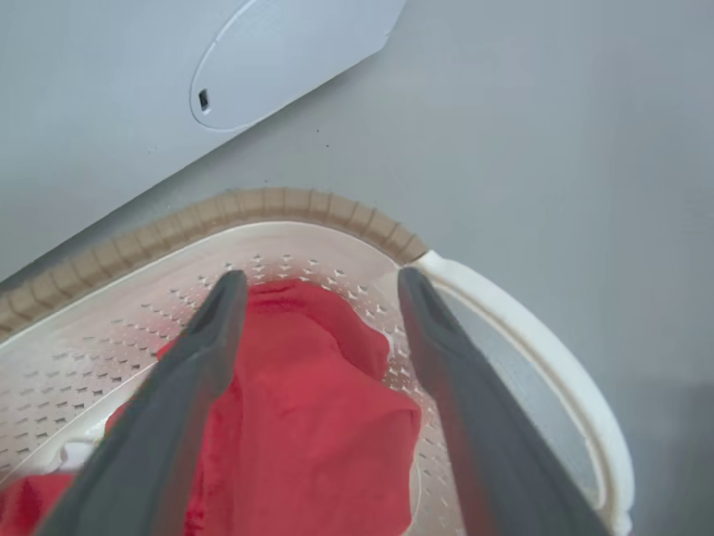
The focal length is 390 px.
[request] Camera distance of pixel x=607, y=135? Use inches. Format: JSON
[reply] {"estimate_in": 14.5}
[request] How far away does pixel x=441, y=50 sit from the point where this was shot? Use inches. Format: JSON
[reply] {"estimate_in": 13.7}
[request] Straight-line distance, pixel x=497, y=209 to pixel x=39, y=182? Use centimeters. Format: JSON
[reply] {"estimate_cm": 31.5}
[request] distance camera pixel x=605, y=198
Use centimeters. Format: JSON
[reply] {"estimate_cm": 35.7}
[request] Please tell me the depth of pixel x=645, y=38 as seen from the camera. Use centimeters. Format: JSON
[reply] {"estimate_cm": 39.4}
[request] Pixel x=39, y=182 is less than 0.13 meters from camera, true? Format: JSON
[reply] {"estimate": false}
